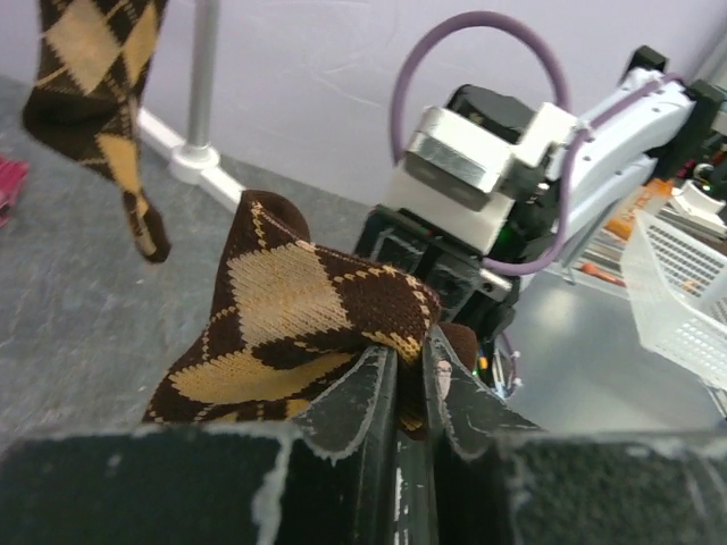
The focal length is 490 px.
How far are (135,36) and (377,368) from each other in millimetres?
284

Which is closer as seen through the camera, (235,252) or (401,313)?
(401,313)

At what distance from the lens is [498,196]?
224 mm

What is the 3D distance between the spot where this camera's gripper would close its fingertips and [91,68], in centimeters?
25.4

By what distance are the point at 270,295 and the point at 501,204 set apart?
0.13m

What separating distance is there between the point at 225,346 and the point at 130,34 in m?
0.23

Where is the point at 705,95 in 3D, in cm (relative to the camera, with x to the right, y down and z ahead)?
(30.3, -15.7, 40.1)

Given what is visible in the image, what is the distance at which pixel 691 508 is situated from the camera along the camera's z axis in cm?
2.8

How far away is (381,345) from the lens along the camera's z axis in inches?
4.82

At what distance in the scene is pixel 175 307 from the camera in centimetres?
49.3

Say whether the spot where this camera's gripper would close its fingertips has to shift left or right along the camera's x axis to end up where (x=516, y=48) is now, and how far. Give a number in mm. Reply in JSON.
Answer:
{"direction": "right", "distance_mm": 190}

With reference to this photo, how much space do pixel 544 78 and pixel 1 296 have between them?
0.66 metres

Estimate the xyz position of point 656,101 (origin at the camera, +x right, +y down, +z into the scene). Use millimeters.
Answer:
(257, -151, 404)

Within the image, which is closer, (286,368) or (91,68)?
(286,368)

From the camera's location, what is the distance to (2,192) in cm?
48.7

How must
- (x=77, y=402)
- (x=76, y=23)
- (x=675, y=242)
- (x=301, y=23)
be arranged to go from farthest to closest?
(x=675, y=242)
(x=301, y=23)
(x=77, y=402)
(x=76, y=23)

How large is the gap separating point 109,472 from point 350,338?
0.10 meters

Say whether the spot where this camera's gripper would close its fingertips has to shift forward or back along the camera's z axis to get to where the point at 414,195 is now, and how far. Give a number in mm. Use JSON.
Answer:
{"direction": "forward", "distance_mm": 86}

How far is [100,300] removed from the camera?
47.1 cm

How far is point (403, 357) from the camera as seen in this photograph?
0.400 ft

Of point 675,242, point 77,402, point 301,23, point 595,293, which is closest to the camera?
point 77,402

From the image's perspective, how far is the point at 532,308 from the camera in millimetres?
697

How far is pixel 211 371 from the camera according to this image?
154 mm

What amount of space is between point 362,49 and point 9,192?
0.43m

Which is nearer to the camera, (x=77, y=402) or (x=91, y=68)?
(x=91, y=68)

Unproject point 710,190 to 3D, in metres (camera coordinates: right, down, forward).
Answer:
(0.910, -0.217, 1.190)

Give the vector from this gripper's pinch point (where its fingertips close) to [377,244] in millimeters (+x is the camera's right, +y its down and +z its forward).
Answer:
(-7, -32, 88)
